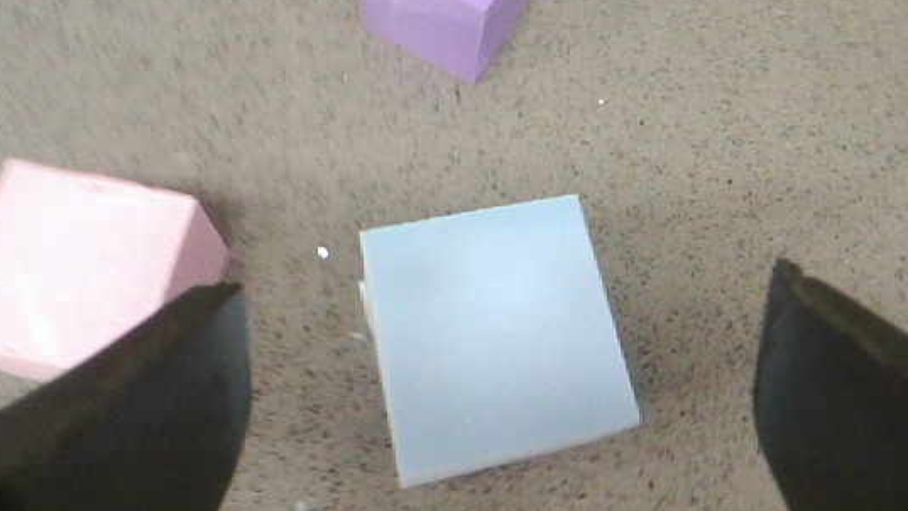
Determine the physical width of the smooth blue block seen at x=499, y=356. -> Close to 59 mm.
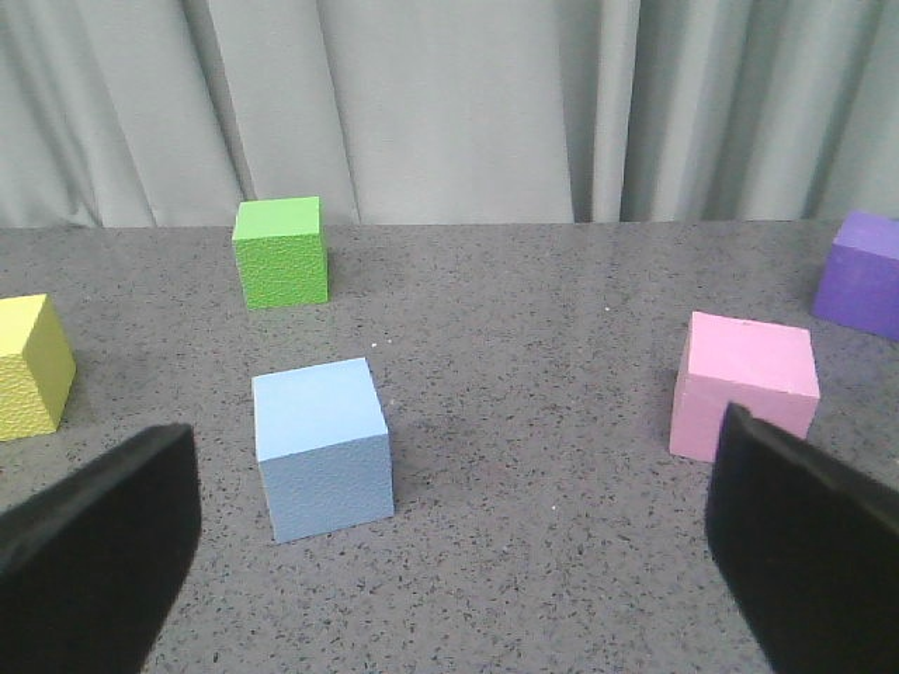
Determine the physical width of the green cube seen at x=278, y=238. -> Close to 63 mm.
